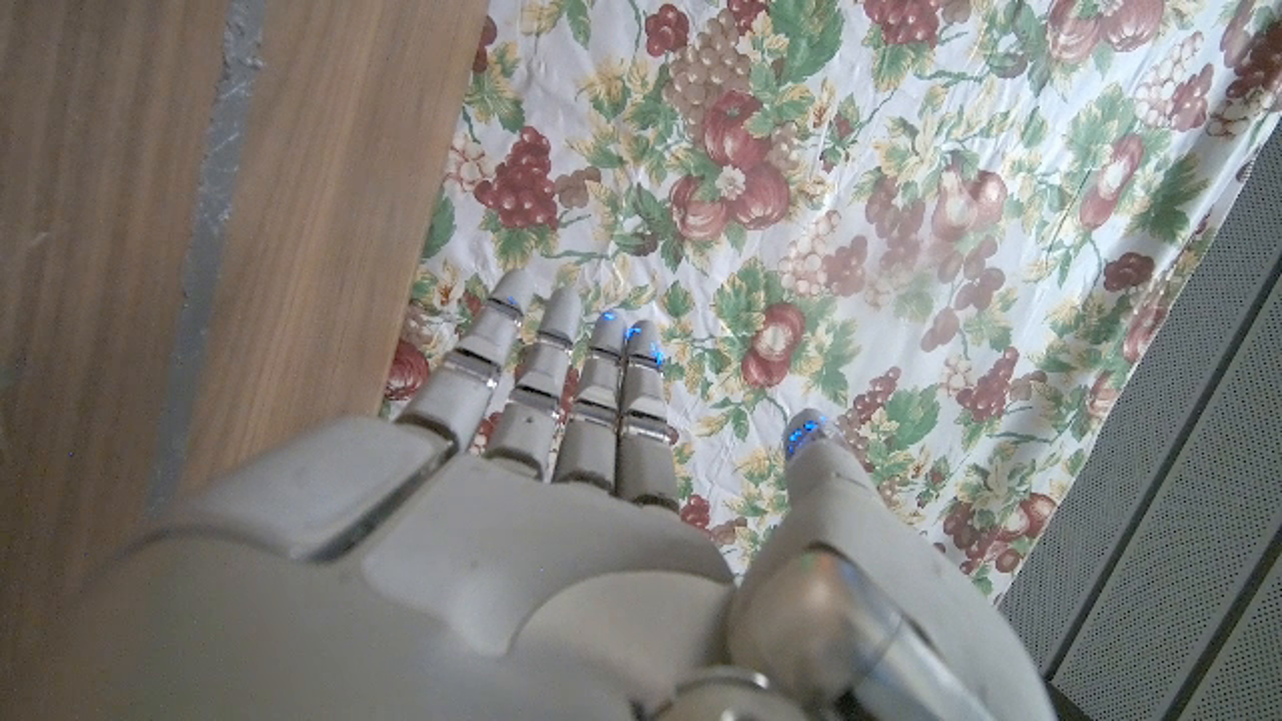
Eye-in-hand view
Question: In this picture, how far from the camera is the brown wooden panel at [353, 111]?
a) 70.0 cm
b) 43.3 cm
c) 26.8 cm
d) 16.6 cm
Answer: c

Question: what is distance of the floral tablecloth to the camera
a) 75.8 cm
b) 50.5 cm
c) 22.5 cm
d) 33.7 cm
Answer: b

